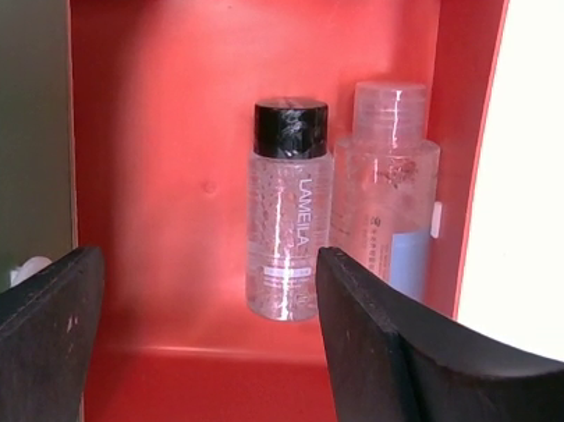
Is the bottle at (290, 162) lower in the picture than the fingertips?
No
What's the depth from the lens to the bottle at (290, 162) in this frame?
About 8.4 in
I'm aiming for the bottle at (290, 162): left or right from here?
Right
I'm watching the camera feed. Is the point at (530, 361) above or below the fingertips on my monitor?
Below
